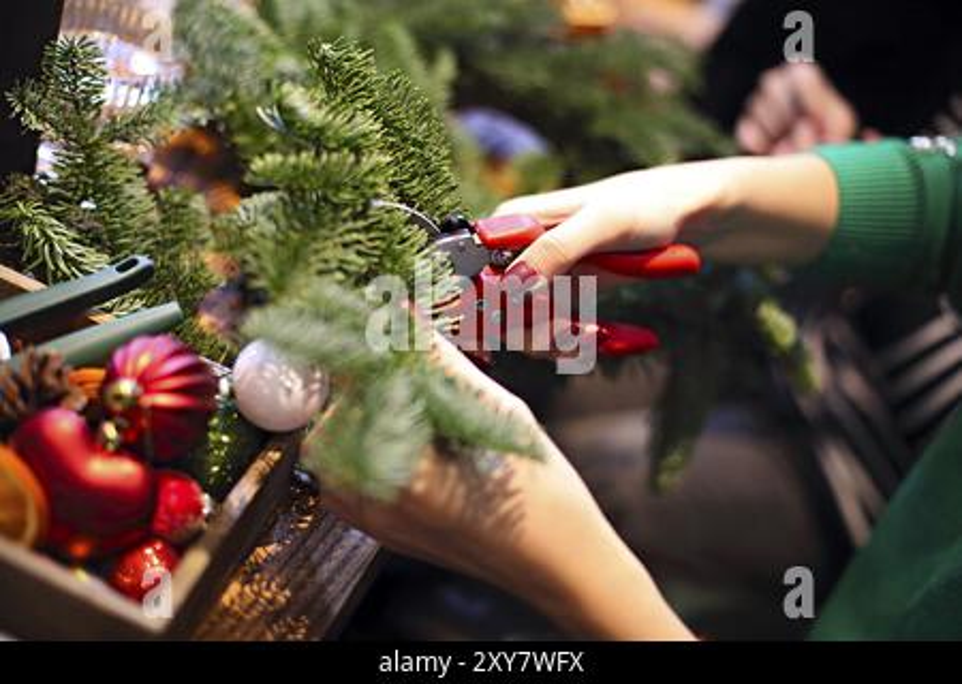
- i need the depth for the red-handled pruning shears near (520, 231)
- 996mm
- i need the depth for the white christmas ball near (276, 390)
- 901mm
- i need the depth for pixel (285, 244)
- 889mm
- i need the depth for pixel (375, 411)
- 849mm
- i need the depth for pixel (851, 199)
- 1222mm
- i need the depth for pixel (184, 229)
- 1043mm
